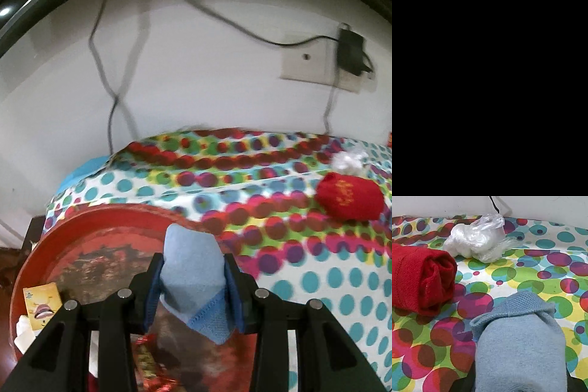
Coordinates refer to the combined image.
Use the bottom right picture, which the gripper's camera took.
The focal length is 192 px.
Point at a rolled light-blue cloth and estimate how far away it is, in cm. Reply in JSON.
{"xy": [519, 361], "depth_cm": 8.2}
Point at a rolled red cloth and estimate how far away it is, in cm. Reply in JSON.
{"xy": [415, 279], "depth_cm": 12.8}
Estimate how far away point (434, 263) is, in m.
0.134
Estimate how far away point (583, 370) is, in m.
0.126
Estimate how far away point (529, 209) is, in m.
0.249
